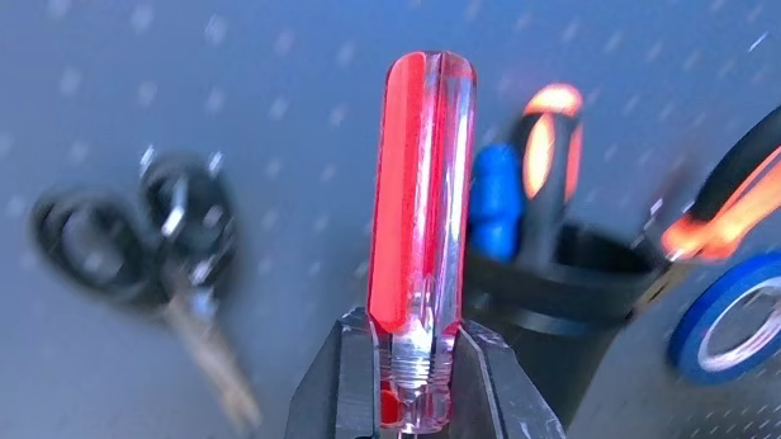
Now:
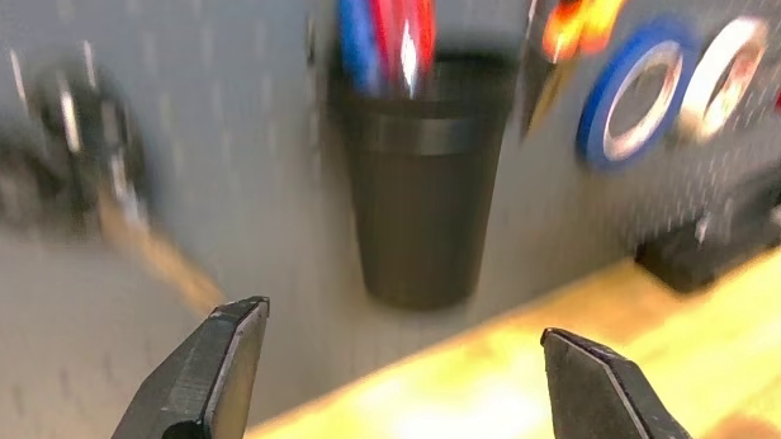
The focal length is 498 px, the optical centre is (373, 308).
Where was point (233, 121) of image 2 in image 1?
[331, 247]
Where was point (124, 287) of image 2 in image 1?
[167, 378]
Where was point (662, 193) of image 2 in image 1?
[749, 419]
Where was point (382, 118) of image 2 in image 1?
[492, 294]
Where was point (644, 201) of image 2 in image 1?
[728, 422]
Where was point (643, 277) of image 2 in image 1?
out of view
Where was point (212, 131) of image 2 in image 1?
[307, 252]
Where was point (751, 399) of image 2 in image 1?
out of view
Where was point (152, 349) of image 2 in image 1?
out of view
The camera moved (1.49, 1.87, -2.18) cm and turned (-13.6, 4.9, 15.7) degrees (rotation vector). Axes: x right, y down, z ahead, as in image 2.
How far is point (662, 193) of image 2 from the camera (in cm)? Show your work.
Same point in image 1: (749, 419)
Lens distortion: too large to triangulate
Estimated depth ≈ 54.3 cm
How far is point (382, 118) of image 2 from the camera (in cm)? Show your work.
Same point in image 1: (492, 294)
Lens distortion: small
With the camera's turn undone = (492, 294) rotated by (13.6, -4.9, -15.7) degrees = (427, 148)
Disparity in x = 427 − 382 = 45 px
Pixels from centre = 427 − 373 = 54 px
Depth = (focal length × move right − pixels from centre × move ahead) ÷ disparity = (498 × 1.49 − 54 × (-2.18)) ÷ 45 = (742.02 − (-117.72)) ÷ 45 = 859.74 ÷ 45 = 19.1 cm
